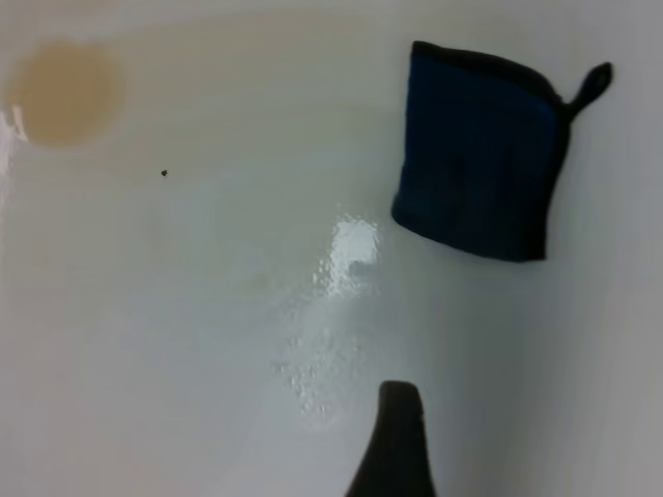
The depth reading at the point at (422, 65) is 40 cm.
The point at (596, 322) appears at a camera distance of 39 cm.
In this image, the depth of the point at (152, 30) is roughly 42 cm.
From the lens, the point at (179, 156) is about 41 cm away.
